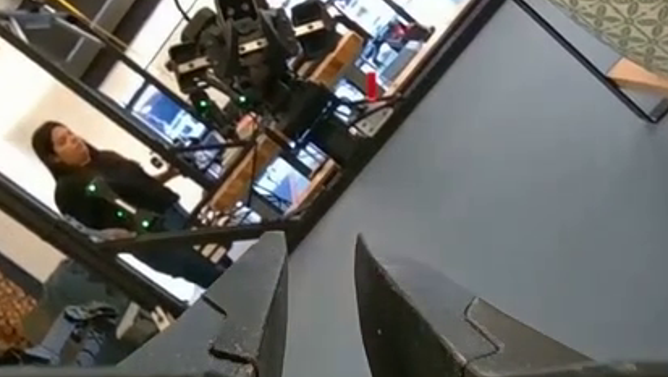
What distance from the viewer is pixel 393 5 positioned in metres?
3.65

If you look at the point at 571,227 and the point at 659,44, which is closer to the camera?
the point at 659,44

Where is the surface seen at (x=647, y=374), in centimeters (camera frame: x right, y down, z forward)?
(2.1, 1.3, 3.8)

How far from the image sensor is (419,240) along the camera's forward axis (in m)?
0.50

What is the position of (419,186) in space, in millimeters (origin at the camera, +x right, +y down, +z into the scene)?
(89, -2, 570)

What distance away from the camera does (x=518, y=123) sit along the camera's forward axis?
493mm

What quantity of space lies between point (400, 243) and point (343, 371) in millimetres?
136

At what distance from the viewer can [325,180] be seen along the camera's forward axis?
817 mm

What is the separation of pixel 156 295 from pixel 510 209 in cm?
63.4

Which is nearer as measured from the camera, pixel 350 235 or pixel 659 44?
pixel 659 44

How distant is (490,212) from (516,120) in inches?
4.36

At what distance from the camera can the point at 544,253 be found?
36.2 cm

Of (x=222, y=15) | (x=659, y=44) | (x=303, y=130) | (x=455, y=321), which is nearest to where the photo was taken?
(x=455, y=321)

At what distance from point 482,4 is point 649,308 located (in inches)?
25.05

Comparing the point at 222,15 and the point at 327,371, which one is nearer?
the point at 327,371

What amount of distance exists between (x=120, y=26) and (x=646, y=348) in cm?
424.3

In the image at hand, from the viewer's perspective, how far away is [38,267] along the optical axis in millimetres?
3429

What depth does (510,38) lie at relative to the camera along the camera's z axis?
24.67 inches

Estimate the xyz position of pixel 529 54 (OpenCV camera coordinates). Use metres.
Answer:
(0.201, -0.140, 0.561)

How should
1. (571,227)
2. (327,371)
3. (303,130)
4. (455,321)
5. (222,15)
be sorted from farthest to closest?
(303,130)
(222,15)
(327,371)
(571,227)
(455,321)

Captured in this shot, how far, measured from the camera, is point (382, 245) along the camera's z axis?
0.55m

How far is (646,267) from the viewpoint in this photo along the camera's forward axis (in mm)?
296

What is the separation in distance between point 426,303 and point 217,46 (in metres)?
0.55
